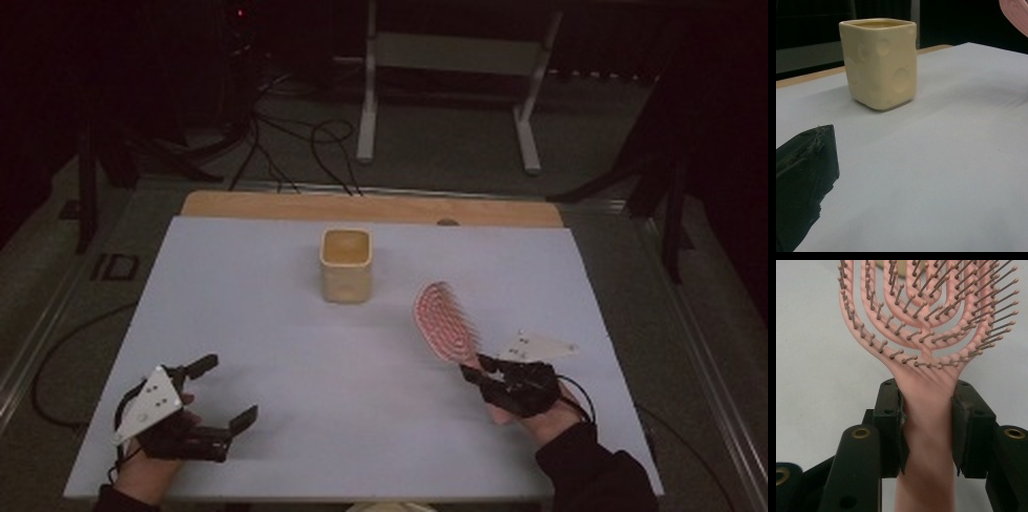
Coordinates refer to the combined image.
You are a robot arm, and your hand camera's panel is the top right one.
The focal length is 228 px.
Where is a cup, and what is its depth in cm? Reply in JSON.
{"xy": [880, 63], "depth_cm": 27.8}
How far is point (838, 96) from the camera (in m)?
0.36
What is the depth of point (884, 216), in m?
0.18
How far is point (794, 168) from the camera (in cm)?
6.5
